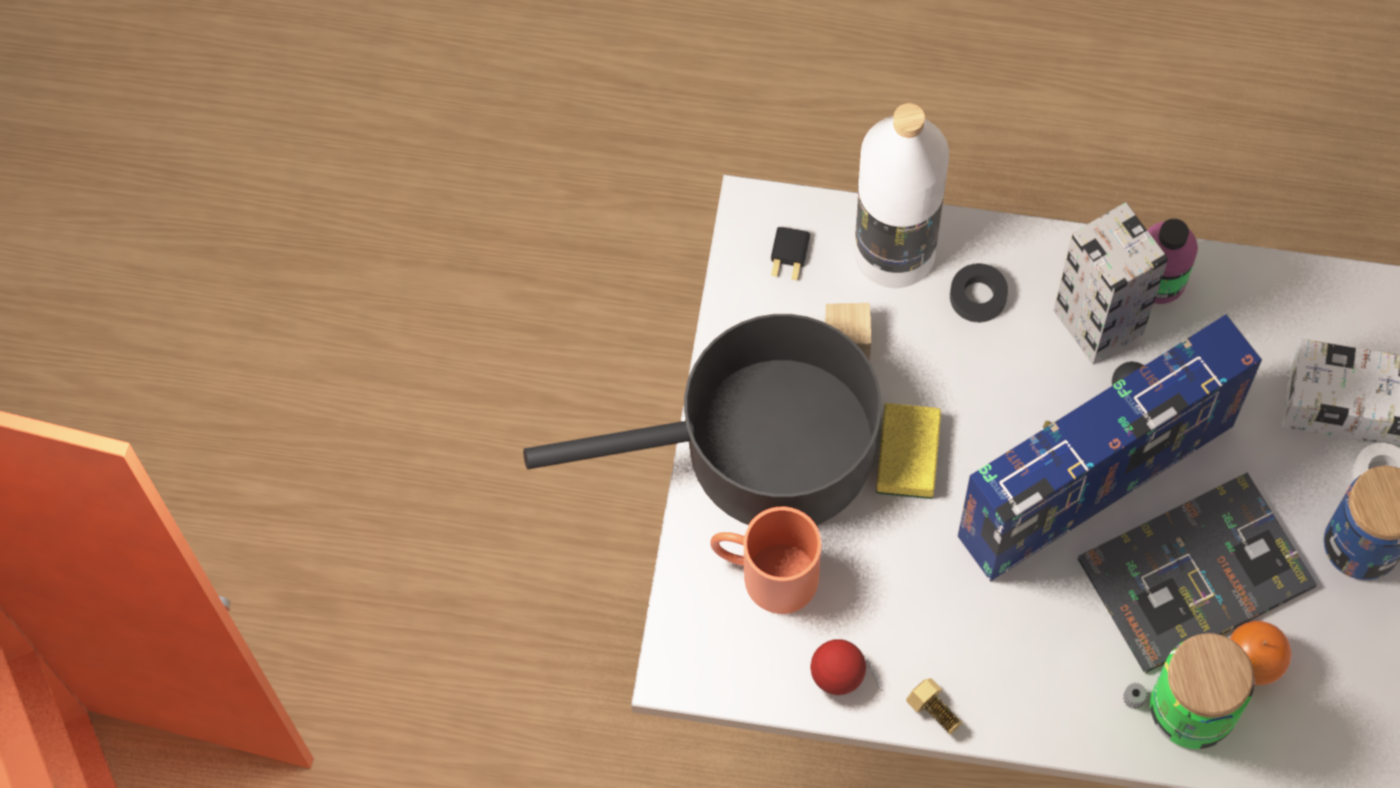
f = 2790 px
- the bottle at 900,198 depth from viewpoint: 9 feet
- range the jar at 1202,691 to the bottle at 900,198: 2 feet
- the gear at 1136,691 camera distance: 9 feet
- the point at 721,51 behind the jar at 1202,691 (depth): 5 feet
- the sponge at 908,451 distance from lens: 9 feet
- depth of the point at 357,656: 12 feet
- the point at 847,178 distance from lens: 13 feet
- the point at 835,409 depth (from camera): 10 feet
